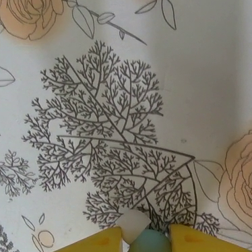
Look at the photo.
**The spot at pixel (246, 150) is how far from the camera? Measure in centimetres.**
8.2 centimetres

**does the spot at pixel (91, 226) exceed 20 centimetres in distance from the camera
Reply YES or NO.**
NO

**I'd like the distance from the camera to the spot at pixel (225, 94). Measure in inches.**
3.2 inches

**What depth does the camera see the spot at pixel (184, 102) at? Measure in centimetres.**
8.6 centimetres

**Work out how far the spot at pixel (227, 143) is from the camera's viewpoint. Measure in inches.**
3.3 inches

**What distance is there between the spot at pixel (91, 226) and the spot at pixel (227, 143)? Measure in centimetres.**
5.9 centimetres

